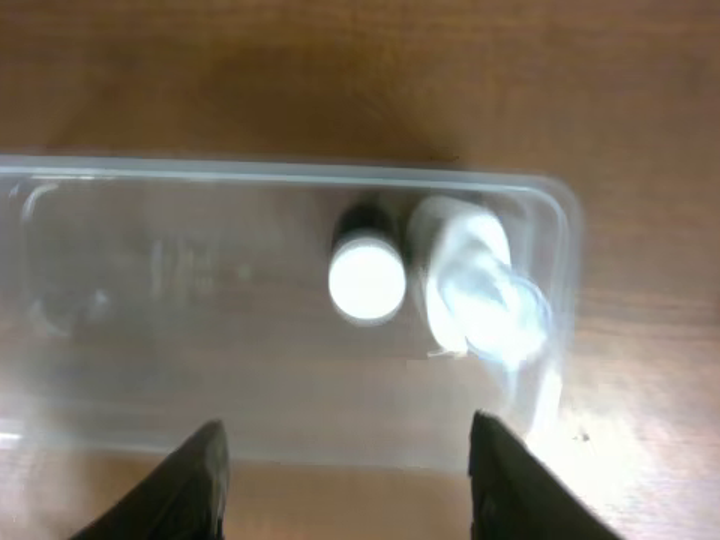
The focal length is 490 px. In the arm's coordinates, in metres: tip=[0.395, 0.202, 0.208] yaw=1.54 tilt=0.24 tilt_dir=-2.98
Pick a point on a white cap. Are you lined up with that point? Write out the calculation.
White cap: pixel (366, 272)
Where the gripper would land: (343, 309)
Offset right in the picture ~ 0.010 m
Offset up in the picture ~ 0.015 m
Picture right, in the arm's axes = (cos(yaw), sin(yaw)) = (cos(1.54), sin(1.54)) = (0.031, 1.000)
Picture up, in the arm's axes = (-sin(yaw), cos(yaw)) = (-1.000, 0.031)
Move = offset right * picture right + offset up * picture up = 0.010 * (0.031, 1.000) + 0.015 * (-1.000, 0.031) = (-0.015, 0.010) m
New position = tip + move = (0.395, 0.202) + (-0.015, 0.010) = (0.380, 0.212) m
Length of the move = sqrt((-0.015)**2 + 0.010**2) = 0.018 m
Lined up (within 0.02 m)? 0.018 < 0.02, so yes
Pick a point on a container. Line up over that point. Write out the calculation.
Container: pixel (96, 309)
Where the gripper would land: (343, 309)
Offset right in the picture ~ -0.166 m
Offset up in the picture ~ -0.037 m
Picture right, in the arm's axes = (cos(yaw), sin(yaw)) = (cos(1.54), sin(1.54)) = (0.031, 1.000)
Picture up, in the arm's axes = (-sin(yaw), cos(yaw)) = (-1.000, 0.031)
Move = offset right * picture right + offset up * picture up = -0.166 * (0.031, 1.000) + (-0.037) * (-1.000, 0.031) = (0.032, -0.167) m
New position = tip + move = (0.395, 0.202) + (0.032, -0.167) = (0.427, 0.035) m
Length of the move = sqrt(0.032**2 + (-0.167)**2) = 0.170 m
Lined up already (within 0.02 m)? 0.170 >= 0.02, so no
